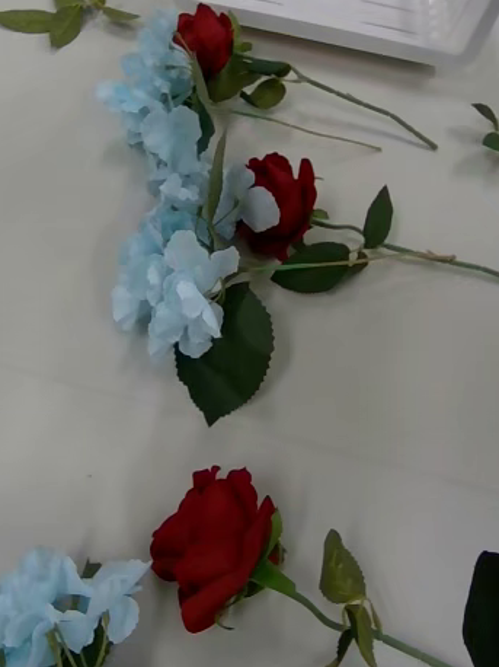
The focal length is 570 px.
Which of the point at <159, 107> or the point at <194, 621> is the shorter distance from the camera? the point at <194, 621>
Depth to the point at <256, 367>, please. roughly 17.3 in
What's the z-distance of the point at <492, 265> from the camera? roughly 22.1 in
The point at <159, 107> is how far from the point at <147, 54>? roughly 1.9 in
Which has the lower depth value, the point at <147, 54> or the point at <38, 508>? the point at <38, 508>
